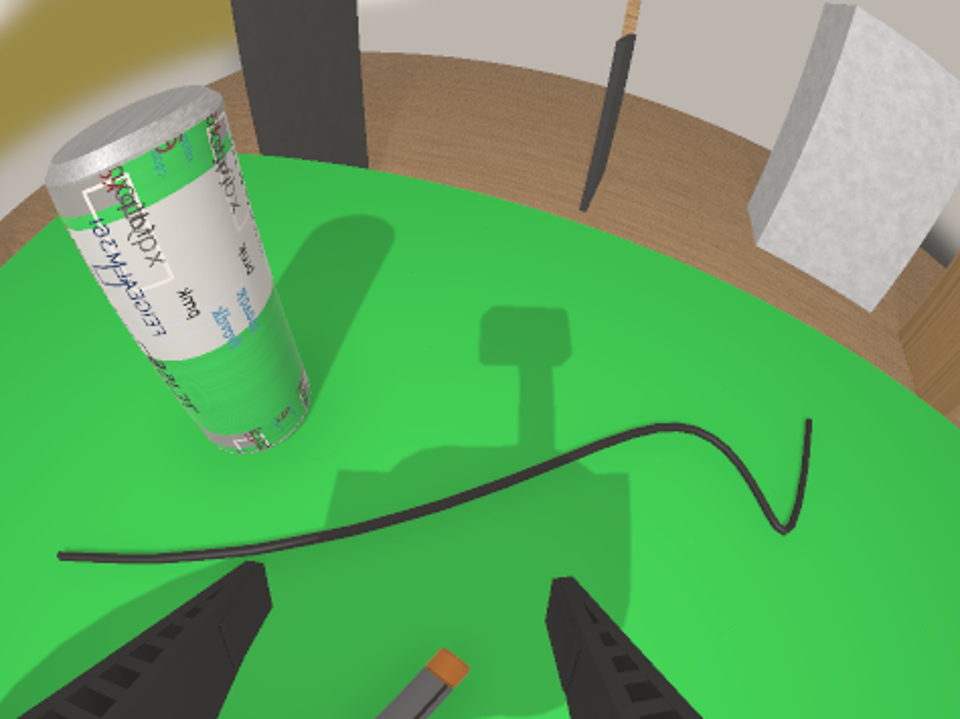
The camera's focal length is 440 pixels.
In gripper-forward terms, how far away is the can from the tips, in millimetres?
16 millimeters
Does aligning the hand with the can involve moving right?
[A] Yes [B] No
[B] No
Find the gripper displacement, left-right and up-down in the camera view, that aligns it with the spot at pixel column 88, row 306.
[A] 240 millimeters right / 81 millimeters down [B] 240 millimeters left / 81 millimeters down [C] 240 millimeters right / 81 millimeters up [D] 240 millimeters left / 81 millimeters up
[D] 240 millimeters left / 81 millimeters up
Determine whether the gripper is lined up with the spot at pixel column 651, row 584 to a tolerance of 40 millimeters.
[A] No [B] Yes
[A] No
